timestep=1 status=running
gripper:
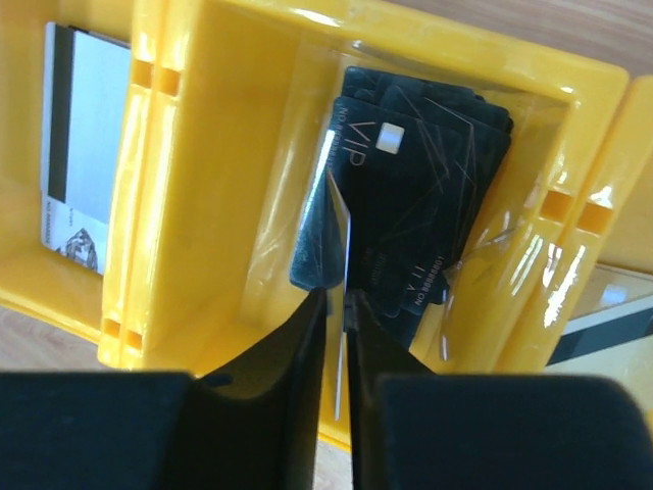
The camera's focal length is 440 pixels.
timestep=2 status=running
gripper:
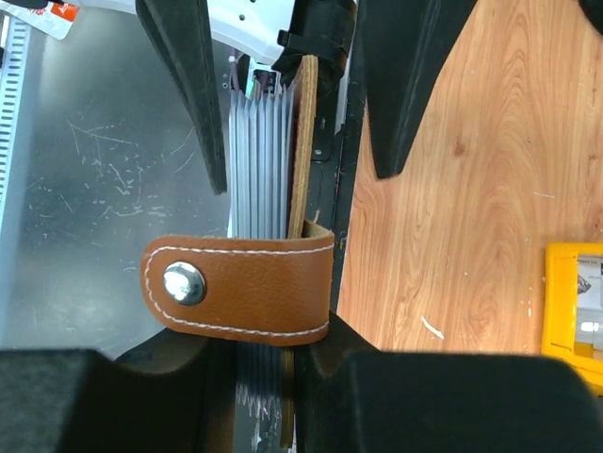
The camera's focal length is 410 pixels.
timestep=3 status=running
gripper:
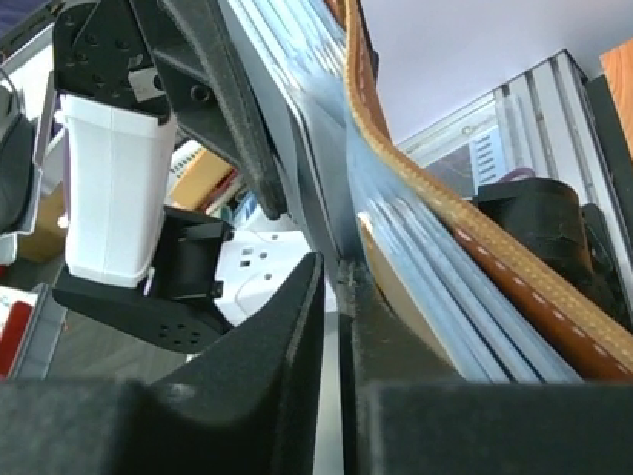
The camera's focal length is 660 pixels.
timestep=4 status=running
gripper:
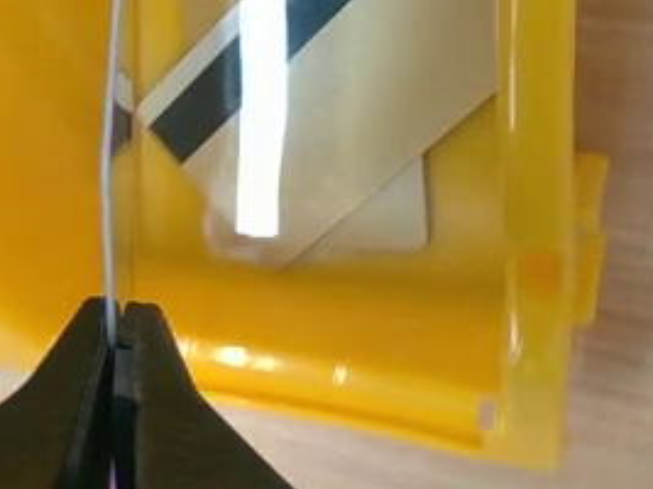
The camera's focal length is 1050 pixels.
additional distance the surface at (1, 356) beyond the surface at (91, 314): 3.8 in
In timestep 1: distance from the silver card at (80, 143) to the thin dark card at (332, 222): 5.3 in
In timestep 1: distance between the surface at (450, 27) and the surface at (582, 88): 1.4 in
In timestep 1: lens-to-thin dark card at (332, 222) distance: 7.3 in
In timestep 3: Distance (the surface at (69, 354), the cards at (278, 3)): 137.0 in
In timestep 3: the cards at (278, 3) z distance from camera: 4.7 in
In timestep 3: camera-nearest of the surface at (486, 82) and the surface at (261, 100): The surface at (261, 100)
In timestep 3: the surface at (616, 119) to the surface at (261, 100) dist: 21.8 in
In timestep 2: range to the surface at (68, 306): 21.1 in
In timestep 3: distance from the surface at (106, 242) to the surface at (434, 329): 14.1 in
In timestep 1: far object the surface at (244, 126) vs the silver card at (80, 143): The silver card at (80, 143)
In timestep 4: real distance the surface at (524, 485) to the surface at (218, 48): 5.0 in
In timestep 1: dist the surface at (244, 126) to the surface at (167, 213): 1.9 in
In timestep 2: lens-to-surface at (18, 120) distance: 22.1 in
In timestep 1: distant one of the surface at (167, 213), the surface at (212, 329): The surface at (212, 329)
